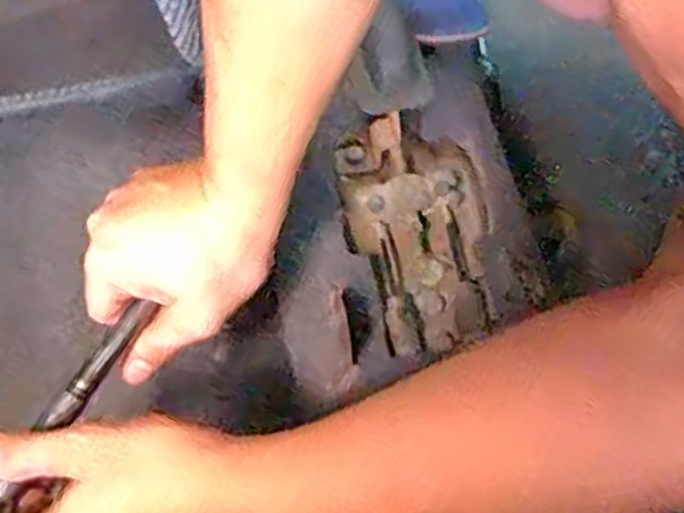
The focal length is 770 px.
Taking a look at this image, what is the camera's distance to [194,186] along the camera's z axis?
41.3cm

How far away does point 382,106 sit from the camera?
1.594 feet

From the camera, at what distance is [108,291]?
0.43m

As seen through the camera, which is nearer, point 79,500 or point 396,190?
point 79,500

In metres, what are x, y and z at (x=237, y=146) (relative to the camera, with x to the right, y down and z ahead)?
(-0.051, -0.055, 0.388)

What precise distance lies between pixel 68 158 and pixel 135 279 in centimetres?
25.3

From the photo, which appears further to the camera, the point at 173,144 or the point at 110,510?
the point at 173,144

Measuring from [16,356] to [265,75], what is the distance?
1.231 ft

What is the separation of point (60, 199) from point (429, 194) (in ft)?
1.02

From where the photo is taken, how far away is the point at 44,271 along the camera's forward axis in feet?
2.07

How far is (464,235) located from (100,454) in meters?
0.26

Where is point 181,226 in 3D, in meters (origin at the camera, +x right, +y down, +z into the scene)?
(-0.083, -0.016, 0.412)

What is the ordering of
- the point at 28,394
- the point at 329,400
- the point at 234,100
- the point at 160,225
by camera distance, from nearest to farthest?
the point at 234,100
the point at 160,225
the point at 329,400
the point at 28,394

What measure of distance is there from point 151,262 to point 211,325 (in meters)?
0.05

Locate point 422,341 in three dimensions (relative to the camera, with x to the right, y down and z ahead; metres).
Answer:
(0.051, 0.053, 0.483)

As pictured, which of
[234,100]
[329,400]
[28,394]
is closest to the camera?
[234,100]

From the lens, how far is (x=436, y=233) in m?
0.51

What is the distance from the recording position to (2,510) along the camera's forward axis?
1.391ft

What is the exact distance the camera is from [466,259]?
506 millimetres

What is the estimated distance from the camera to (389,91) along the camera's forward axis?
0.48 meters

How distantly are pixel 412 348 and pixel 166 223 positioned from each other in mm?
169

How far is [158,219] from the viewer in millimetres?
413

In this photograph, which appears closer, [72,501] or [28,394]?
[72,501]
